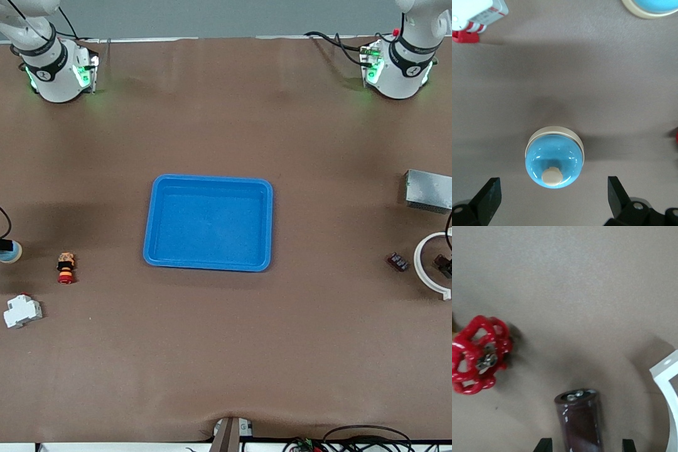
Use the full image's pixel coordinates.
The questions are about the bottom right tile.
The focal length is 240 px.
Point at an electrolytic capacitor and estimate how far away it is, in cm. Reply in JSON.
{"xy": [582, 434], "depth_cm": 16.0}
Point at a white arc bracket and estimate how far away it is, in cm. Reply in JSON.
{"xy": [675, 410], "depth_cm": 15.6}
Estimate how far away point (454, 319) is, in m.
0.171
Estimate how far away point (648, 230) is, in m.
0.156
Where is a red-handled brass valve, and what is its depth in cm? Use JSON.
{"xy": [471, 362], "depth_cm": 13.2}
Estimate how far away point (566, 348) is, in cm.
17.4
